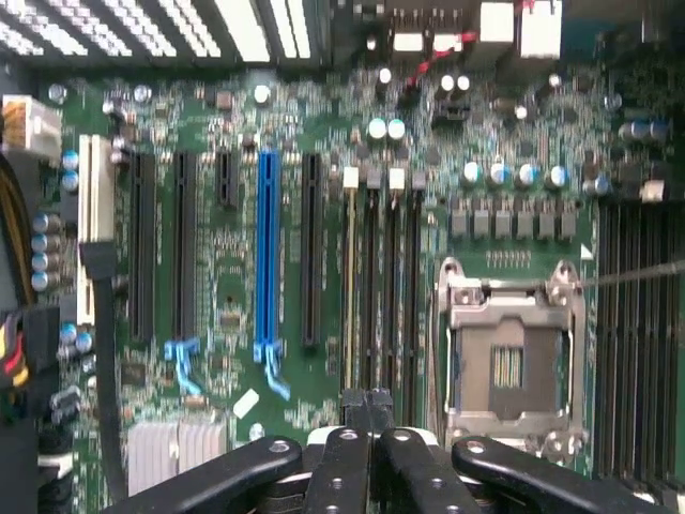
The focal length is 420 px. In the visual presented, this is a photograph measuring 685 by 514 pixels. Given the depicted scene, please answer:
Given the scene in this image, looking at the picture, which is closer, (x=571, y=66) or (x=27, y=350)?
(x=27, y=350)

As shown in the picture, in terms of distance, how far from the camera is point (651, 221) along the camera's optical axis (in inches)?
7.86

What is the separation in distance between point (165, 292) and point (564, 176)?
0.199 m

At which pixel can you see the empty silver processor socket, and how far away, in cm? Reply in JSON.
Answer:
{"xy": [512, 364], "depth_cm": 20.2}

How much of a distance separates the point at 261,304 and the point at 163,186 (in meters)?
0.076

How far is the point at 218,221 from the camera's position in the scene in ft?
0.674

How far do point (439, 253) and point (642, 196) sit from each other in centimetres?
9.4

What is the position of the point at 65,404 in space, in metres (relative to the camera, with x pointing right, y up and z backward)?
(-0.132, -0.068, -0.200)

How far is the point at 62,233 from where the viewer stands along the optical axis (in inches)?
8.10

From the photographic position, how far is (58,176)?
0.206 metres

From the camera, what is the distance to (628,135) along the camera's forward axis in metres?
0.199

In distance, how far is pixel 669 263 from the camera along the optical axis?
20.3cm

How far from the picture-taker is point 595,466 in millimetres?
203

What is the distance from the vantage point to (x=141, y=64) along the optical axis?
0.661 feet

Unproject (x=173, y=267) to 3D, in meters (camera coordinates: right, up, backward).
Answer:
(-0.079, -0.002, -0.198)

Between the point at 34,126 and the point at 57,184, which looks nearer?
the point at 34,126

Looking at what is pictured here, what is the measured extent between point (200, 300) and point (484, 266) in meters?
0.139
